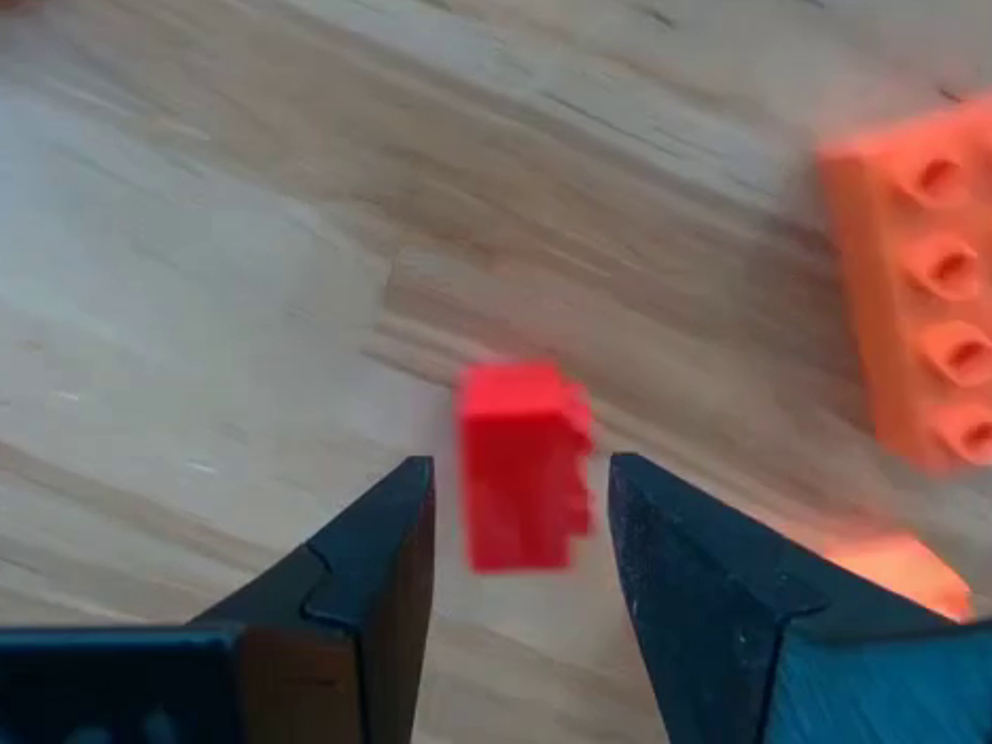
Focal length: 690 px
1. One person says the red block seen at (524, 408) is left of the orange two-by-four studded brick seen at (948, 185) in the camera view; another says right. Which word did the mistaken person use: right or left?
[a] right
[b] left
a
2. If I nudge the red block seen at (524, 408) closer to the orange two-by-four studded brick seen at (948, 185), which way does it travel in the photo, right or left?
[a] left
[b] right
b
